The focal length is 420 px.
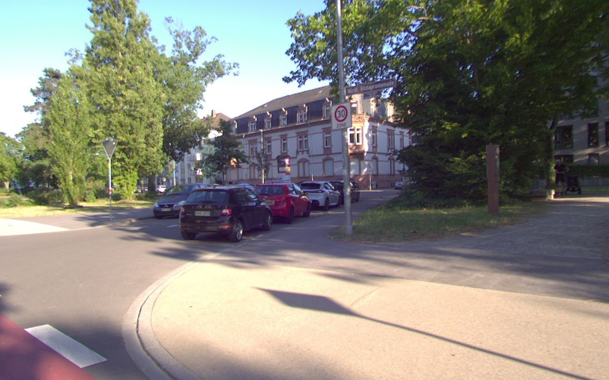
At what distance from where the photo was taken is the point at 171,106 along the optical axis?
49.3m

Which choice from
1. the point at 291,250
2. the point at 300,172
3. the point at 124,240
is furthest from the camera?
the point at 300,172

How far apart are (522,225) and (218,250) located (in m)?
6.81

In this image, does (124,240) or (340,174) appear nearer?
(124,240)

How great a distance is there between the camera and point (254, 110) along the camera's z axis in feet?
238

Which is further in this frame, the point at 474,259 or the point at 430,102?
the point at 430,102

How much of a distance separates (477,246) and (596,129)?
1731 inches

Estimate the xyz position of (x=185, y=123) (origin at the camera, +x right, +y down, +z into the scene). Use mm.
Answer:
(-13969, -7525, 48334)

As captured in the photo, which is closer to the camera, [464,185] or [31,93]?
[464,185]

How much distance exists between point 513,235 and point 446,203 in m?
7.34

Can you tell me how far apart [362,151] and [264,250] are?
46.6m

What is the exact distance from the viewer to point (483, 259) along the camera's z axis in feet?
21.7

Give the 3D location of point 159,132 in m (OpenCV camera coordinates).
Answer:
(-11.48, -4.40, 32.61)

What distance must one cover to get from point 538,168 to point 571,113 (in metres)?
2.38

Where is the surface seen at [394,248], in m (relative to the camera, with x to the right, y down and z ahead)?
(1.65, 1.05, 7.98)

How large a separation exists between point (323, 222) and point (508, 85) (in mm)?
7494

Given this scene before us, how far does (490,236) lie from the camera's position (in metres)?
8.64

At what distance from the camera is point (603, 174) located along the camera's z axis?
38.1m

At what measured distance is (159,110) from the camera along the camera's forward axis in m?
32.9

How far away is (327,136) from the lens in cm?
5703

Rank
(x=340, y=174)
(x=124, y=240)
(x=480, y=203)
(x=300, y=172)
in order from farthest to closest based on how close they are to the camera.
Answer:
(x=300, y=172)
(x=340, y=174)
(x=480, y=203)
(x=124, y=240)

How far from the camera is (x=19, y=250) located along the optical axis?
9256 millimetres

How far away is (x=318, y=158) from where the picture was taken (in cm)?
5822
